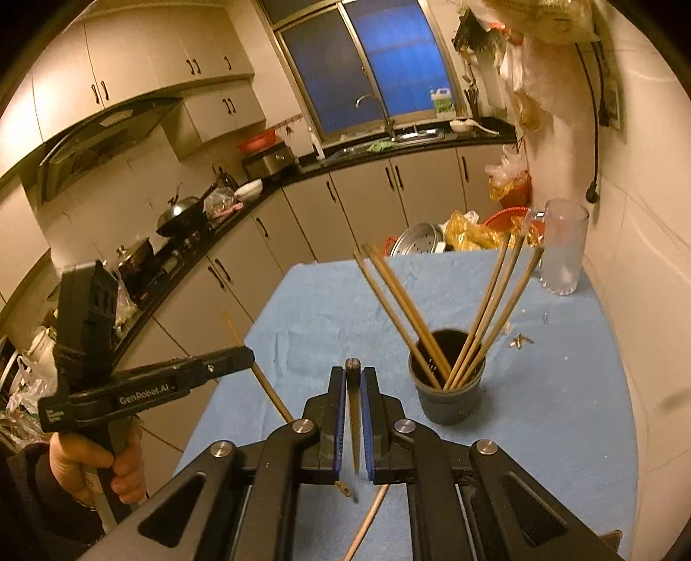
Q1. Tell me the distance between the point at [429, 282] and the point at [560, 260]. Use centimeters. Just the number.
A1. 25.0

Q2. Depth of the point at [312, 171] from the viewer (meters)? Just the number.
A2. 1.444

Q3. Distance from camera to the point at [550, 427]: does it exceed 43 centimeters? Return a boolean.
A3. False

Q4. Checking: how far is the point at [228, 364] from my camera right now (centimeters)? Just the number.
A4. 18.0

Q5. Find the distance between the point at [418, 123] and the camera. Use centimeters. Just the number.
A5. 145.4

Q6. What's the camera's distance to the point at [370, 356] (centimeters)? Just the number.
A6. 40.8

